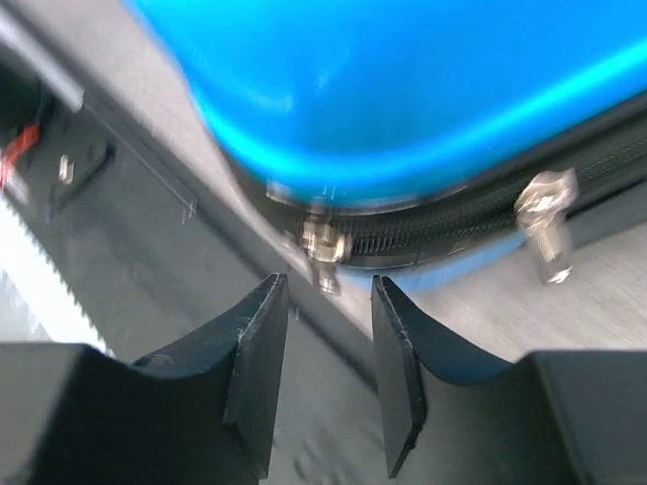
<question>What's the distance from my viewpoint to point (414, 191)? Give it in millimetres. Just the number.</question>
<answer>119</answer>
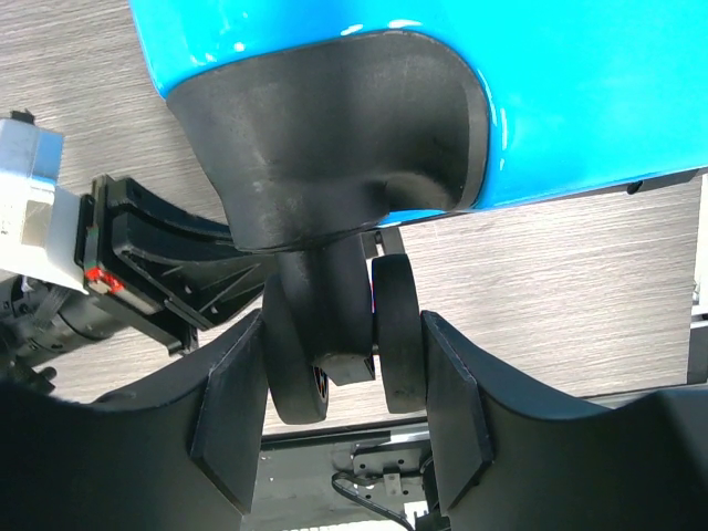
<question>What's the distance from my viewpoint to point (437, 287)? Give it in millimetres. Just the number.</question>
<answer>399</answer>
